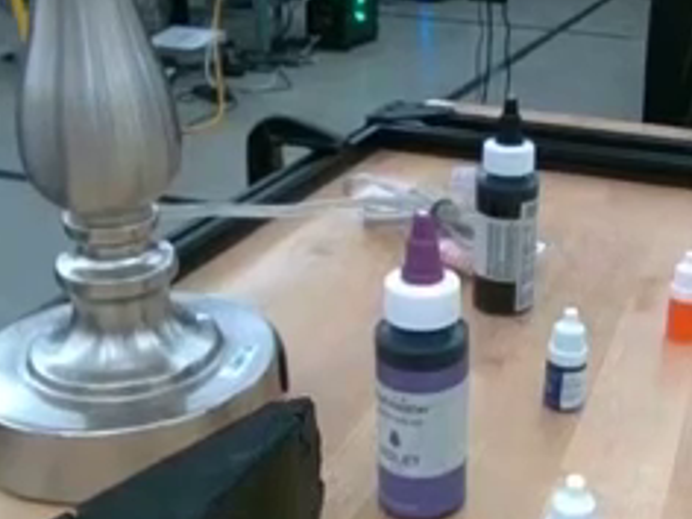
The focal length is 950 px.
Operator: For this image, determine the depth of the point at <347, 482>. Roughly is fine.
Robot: 39 cm
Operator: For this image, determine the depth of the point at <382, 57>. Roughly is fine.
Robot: 409 cm
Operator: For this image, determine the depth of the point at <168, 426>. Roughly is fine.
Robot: 38 cm
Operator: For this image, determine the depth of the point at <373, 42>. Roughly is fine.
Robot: 436 cm
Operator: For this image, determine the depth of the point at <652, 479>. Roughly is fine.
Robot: 38 cm
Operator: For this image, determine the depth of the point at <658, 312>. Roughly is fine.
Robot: 52 cm
